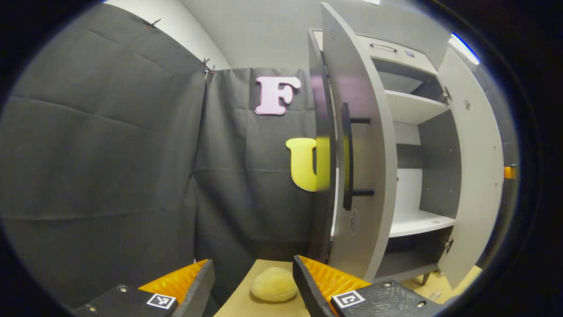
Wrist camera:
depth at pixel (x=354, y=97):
26.9 centimeters
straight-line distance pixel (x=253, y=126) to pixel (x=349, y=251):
89.6 centimeters
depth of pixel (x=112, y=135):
41.2 centimeters
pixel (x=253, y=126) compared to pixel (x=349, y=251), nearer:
pixel (x=349, y=251)
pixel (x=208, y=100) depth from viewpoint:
104.4 centimeters
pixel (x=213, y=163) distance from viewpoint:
92.6 centimeters
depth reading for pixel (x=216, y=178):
91.0 centimeters
